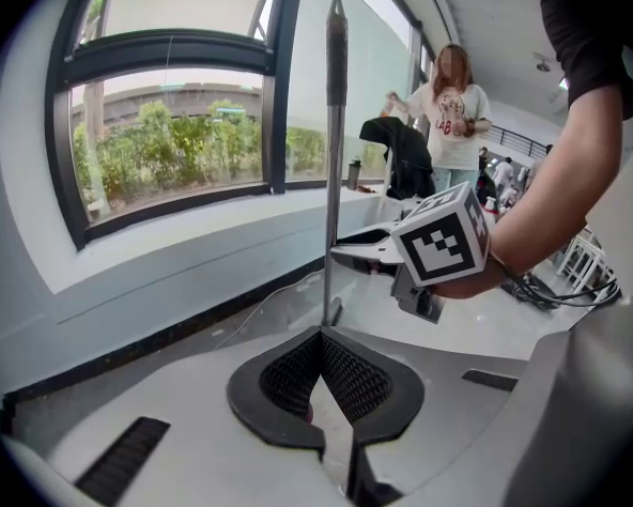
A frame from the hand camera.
Q1. what is distance of point <367, 142> to the camera
A1. 46.3 inches

Q2. what is distance of point <242, 273> to the camera
A2. 21.9 inches

Q3. what is distance of point <385, 142> to the camera
A3. 26.7 inches

Q4. what is distance of point <289, 212> to the camera
A4. 23.0 inches

